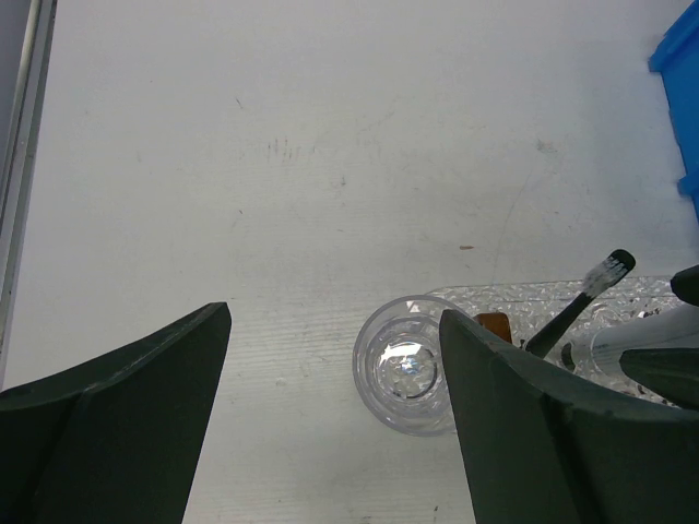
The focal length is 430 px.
Looking through the camera, point (x=584, y=111) is about 412 mm away.
Looking through the camera, point (x=377, y=247) is about 375 mm away.
Looking through the camera, point (x=497, y=105) is about 414 mm away.
Looking through the camera, point (x=542, y=414) is about 70 mm away.
Looking through the camera, point (x=153, y=212) is about 385 mm away.
Looking through the camera, point (x=366, y=337) is about 272 mm away.
From where the picture was taken, point (x=73, y=169) is about 398 mm away.
